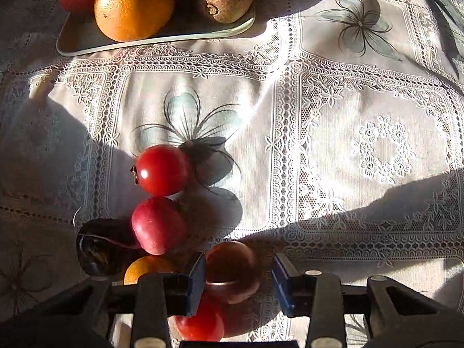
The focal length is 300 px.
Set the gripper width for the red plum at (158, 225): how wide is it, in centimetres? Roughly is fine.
3 cm
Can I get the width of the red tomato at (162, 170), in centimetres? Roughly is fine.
3 cm
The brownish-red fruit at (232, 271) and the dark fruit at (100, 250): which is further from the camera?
the dark fruit
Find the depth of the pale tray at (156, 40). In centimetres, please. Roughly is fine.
21 cm
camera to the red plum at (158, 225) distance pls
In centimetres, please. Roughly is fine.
17 cm
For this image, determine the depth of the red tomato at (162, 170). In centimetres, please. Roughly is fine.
17 cm
